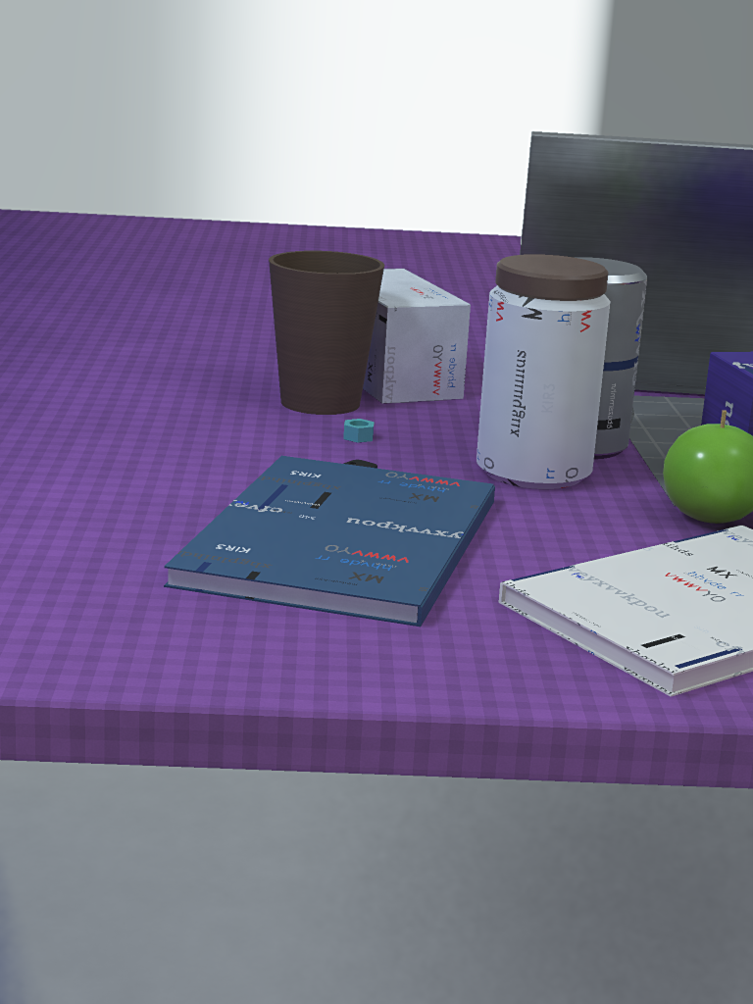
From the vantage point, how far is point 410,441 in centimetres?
107.9

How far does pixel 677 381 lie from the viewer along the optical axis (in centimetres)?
122.0

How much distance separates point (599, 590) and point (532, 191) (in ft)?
1.377

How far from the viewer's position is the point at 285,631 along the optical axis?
2.560ft

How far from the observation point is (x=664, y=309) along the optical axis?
3.899 ft

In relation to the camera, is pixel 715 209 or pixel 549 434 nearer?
pixel 549 434

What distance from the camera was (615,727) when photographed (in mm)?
708

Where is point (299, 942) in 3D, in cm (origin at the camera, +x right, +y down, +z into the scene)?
(-8.4, 48.3, 178.1)

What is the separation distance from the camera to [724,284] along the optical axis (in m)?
1.175

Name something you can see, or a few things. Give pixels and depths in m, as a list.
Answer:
- book (654, 609): 0.802 m

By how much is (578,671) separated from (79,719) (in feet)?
0.754

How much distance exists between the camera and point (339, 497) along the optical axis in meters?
0.932

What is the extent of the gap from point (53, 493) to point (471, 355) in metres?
0.461

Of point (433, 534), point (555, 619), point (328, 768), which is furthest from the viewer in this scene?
point (433, 534)

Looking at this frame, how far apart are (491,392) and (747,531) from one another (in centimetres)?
18.0

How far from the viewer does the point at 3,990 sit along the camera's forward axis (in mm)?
1674

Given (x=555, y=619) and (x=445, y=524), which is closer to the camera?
(x=555, y=619)

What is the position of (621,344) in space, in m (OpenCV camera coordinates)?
(0.156, -0.101, 1.038)
